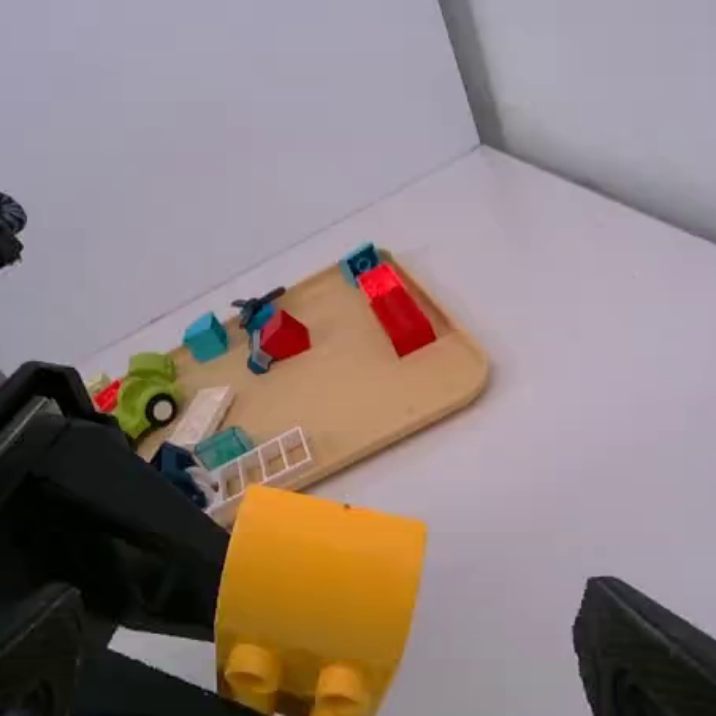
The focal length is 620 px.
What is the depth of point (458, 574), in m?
0.313
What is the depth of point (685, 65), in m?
0.406
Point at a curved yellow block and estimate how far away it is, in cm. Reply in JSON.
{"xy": [323, 578], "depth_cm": 10.0}
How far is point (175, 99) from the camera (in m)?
0.623
